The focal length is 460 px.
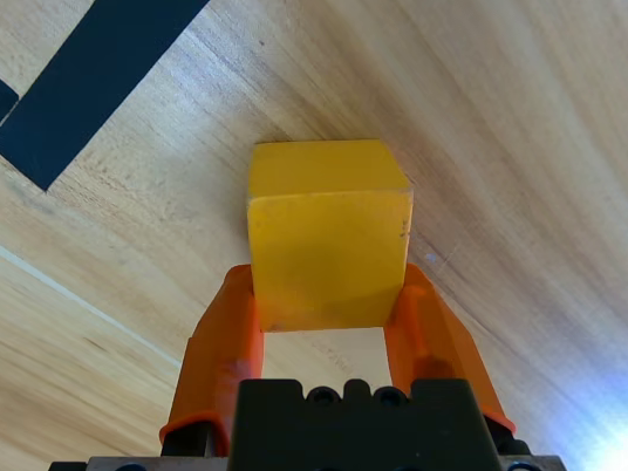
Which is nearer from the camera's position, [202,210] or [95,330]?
[202,210]

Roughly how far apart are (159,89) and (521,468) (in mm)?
124

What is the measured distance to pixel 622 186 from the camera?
0.152 m

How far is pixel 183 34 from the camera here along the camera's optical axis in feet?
0.402

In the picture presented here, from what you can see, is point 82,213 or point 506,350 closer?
point 82,213

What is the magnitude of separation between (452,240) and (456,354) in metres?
0.064

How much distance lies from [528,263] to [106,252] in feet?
0.484

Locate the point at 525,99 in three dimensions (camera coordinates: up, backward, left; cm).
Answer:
(4.0, -13.6, -6.2)

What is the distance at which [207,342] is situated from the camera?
0.106 metres

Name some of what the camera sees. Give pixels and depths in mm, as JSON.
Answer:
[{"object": "yellow cube", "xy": [329, 238], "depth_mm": 114}, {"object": "tape", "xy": [104, 57], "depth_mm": 124}]

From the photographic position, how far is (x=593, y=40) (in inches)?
5.11

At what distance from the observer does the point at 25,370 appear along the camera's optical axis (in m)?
0.175

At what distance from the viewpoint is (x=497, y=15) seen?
0.410ft

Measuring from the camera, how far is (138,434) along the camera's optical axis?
197 millimetres

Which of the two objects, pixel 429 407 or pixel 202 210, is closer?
pixel 429 407

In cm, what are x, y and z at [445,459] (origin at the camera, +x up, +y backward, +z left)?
(-3.4, -6.7, -2.0)

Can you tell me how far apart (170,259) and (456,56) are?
109 mm

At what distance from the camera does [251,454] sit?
6.8 centimetres
